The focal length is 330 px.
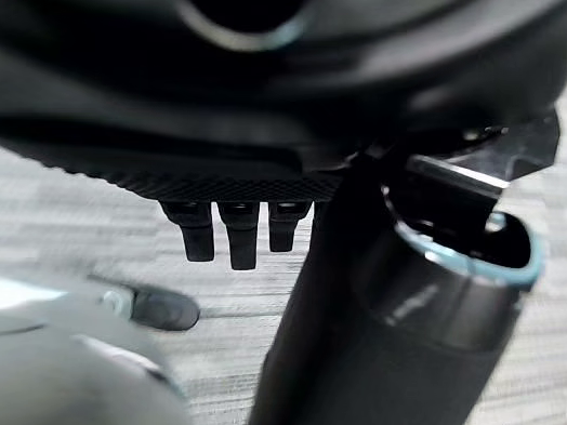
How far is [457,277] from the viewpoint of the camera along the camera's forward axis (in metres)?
0.06

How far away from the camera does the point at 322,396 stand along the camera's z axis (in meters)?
0.07

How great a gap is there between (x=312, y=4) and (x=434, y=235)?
0.05m

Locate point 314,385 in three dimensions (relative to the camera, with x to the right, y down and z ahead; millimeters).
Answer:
(7, 41, 75)

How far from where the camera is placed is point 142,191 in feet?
0.29

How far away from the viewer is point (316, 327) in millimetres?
76

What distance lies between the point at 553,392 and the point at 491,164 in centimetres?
99.5

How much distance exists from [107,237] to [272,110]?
54.7 cm

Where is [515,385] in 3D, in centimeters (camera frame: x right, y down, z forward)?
(51.7, 38.6, 70.5)

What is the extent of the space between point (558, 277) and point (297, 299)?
3.045ft

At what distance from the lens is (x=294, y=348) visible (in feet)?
0.27

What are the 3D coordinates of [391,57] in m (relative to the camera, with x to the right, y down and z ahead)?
(0.016, -0.023, 0.050)

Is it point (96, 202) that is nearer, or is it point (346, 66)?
point (346, 66)

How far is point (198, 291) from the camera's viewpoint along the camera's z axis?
1.801ft

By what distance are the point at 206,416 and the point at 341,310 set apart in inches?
23.43

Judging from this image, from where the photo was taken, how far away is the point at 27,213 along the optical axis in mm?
503

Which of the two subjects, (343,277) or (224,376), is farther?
(224,376)

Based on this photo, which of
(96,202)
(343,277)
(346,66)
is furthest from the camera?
(96,202)

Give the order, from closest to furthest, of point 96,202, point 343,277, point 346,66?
point 346,66
point 343,277
point 96,202

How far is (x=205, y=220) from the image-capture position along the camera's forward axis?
13.8cm

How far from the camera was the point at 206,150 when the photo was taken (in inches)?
2.50

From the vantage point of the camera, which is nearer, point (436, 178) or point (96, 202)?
point (436, 178)

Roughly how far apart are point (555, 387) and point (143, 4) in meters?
1.05
